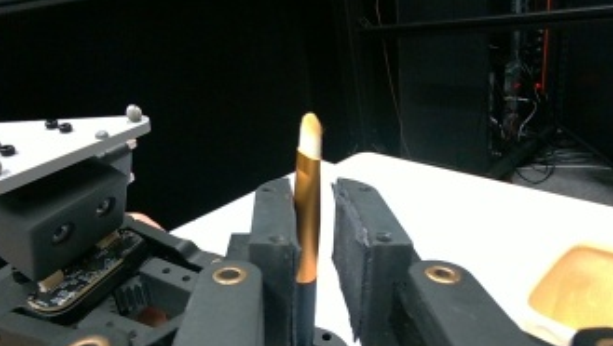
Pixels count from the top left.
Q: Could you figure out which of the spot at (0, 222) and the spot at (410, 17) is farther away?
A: the spot at (410, 17)
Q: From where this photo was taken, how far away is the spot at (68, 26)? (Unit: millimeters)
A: 778 mm
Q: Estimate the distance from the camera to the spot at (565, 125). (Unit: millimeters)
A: 1963 mm
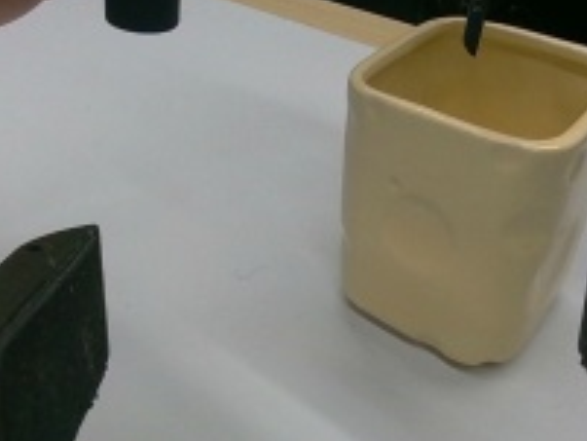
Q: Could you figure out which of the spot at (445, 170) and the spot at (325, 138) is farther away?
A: the spot at (325, 138)
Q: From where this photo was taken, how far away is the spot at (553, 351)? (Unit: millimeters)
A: 263 mm
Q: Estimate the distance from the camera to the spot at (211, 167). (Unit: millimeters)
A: 374 mm
